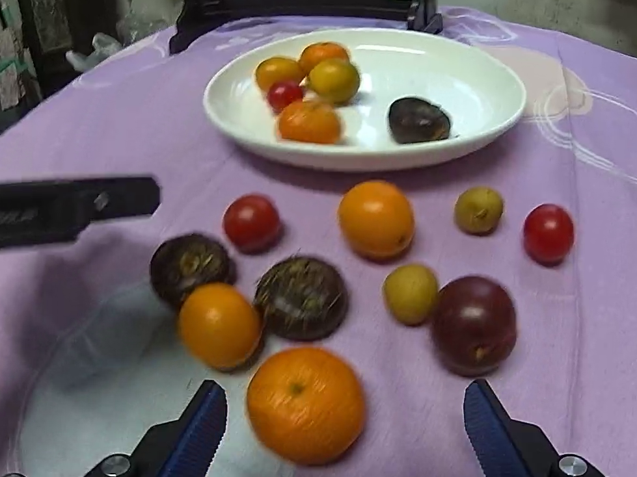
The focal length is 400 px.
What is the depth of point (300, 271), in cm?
18.1
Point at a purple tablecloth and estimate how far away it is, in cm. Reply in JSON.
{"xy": [636, 359], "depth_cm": 15.7}
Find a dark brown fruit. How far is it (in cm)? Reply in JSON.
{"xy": [418, 119], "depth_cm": 24.4}
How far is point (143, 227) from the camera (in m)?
0.235
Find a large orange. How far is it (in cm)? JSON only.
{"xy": [305, 404], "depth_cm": 13.1}
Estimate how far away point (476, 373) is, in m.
0.166
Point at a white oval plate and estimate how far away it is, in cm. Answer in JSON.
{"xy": [474, 66], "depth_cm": 31.8}
